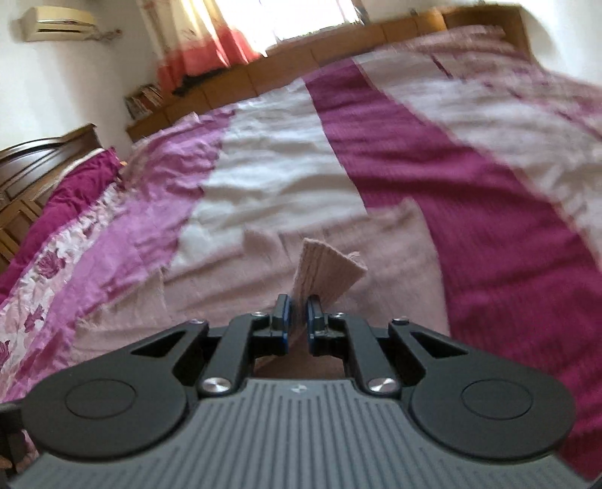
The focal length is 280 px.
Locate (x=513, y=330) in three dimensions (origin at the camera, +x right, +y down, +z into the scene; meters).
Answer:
(0.141, 0.064, 0.137)

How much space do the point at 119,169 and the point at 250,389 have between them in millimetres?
1429

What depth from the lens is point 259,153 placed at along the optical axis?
0.600 m

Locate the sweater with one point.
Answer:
[233,285]

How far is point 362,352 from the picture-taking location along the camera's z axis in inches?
2.82

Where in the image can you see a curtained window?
[240,26]

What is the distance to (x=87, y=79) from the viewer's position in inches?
60.91

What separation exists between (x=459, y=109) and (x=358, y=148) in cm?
21.7

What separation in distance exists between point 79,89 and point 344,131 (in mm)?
2247

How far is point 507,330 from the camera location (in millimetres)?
140

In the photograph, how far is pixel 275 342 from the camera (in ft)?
0.300

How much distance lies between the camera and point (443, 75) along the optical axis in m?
0.614

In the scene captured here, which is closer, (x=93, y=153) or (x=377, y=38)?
(x=93, y=153)

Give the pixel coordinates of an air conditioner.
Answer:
[56,22]

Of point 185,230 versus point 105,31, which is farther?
point 105,31

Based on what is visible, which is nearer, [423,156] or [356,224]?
[356,224]

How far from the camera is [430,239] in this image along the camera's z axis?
216 mm

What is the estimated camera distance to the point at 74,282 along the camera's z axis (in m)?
0.491

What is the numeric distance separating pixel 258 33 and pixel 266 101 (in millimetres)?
1869

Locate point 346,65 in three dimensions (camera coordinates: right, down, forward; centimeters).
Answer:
(15.0, -55.3, 79.3)
